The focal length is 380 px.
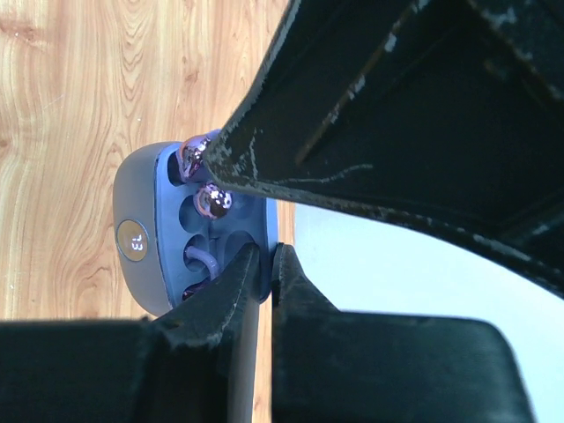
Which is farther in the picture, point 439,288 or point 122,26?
point 439,288

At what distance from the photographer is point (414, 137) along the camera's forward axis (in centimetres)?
7.4

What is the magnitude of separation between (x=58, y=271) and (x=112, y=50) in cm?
21.1

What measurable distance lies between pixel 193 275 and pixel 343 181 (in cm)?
6.8

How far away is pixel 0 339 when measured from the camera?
3.3 centimetres

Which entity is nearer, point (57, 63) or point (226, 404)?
point (226, 404)

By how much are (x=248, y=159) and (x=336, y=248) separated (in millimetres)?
497

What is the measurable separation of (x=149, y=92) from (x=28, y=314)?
0.236 metres

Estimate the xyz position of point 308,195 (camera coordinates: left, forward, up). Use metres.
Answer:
(-0.007, 0.092, 0.004)

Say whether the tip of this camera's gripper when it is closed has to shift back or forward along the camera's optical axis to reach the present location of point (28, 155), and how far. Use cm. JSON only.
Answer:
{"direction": "forward", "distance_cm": 14.5}

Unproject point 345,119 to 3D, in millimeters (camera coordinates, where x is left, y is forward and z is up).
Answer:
(-14, 82, 20)

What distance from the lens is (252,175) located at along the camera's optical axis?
105 mm

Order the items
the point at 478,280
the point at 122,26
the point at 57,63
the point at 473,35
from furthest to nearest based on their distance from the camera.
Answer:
the point at 478,280 → the point at 122,26 → the point at 57,63 → the point at 473,35

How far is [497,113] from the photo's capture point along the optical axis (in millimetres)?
63

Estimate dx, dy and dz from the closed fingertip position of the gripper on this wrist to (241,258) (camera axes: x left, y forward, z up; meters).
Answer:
(0.005, -0.028, 0.002)

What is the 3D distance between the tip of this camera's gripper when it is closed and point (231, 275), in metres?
0.043

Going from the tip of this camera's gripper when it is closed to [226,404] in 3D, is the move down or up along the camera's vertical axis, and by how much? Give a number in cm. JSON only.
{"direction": "down", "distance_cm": 1.7}

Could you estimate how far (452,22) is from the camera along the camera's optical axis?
0.065 m

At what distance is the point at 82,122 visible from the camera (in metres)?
0.332

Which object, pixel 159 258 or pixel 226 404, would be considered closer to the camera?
pixel 226 404

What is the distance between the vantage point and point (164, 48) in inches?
16.19

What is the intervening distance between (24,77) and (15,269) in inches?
5.90

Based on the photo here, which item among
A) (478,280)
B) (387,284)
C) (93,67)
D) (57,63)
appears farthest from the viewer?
(387,284)

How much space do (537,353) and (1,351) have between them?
54.0cm

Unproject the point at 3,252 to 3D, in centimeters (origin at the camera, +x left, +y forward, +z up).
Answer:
(20.8, 27.9, -3.1)

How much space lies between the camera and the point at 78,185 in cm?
32.8

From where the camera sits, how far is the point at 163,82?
0.408 meters
